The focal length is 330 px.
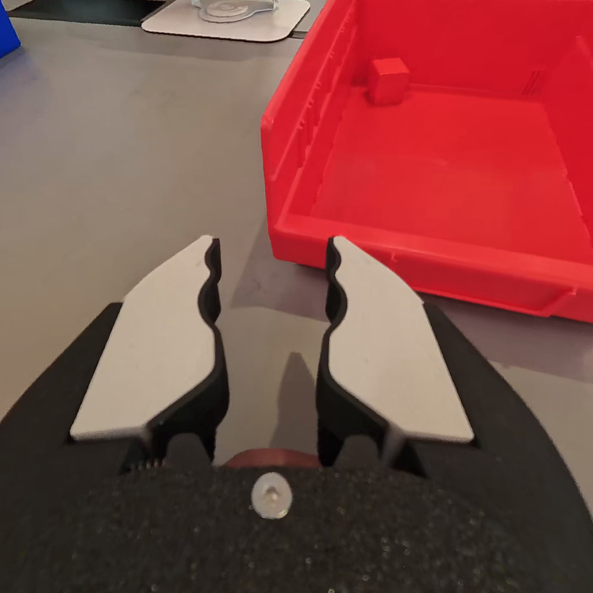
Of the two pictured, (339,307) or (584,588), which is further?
(339,307)

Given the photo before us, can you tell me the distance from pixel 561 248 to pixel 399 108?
19.3 cm

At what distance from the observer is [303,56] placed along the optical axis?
167 millimetres

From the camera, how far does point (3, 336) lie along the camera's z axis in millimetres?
193

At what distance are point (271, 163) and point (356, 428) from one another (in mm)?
119

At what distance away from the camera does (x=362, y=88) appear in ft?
1.114

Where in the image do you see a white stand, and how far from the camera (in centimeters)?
(227, 14), 44.3 centimeters

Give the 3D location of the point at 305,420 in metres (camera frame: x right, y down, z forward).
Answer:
(0.004, 0.060, 0.174)

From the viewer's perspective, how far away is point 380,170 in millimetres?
270

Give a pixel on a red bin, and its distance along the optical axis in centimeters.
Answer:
(481, 272), 16.1 centimeters

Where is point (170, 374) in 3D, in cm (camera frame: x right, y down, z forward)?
(-2.7, 1.6, 7.2)

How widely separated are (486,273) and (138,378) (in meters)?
0.153

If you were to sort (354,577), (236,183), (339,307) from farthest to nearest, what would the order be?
(236,183)
(339,307)
(354,577)

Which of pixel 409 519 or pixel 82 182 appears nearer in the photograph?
pixel 409 519

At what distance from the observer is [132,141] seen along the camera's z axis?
297mm

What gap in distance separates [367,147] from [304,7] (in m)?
0.364

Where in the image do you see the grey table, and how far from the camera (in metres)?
(72, 190), 0.261 metres

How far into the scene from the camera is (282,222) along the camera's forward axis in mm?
173

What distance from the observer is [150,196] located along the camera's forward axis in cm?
25.8

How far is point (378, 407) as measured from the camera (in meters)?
0.069
